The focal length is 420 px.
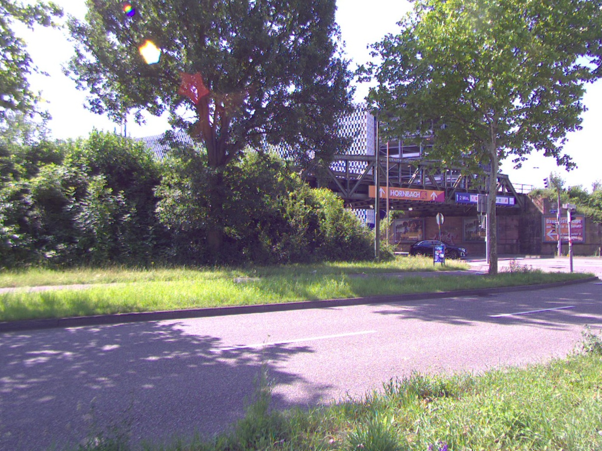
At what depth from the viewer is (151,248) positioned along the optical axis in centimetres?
2068

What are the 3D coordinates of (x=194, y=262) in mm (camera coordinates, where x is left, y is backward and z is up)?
(5239, -20730, -1768)

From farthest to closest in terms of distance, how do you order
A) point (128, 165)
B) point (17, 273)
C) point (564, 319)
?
1. point (128, 165)
2. point (17, 273)
3. point (564, 319)

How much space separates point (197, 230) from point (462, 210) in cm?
3719

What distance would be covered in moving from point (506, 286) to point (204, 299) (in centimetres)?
974

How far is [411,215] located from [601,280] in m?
35.8

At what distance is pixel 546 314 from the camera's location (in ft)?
27.3

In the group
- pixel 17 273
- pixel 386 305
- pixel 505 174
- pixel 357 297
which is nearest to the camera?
pixel 386 305

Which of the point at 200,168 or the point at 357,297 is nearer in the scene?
the point at 357,297

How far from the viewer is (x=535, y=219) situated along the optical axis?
45.0 m

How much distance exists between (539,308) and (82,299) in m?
9.82

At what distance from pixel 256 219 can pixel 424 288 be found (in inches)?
559

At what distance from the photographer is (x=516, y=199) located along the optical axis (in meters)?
46.1

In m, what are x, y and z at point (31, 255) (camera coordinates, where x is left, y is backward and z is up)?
(11.42, -18.10, -1.21)

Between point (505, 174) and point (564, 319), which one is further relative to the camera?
point (505, 174)

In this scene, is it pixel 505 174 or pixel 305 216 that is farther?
pixel 505 174

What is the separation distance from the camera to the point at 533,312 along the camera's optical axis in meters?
8.51

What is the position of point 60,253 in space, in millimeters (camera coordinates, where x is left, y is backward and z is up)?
(10521, -18665, -1182)

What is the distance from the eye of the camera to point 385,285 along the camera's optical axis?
11.9 metres

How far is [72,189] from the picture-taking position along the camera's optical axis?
22009 millimetres

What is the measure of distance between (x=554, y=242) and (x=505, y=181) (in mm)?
10146

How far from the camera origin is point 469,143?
60.1 ft

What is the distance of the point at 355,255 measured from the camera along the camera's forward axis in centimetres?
2502
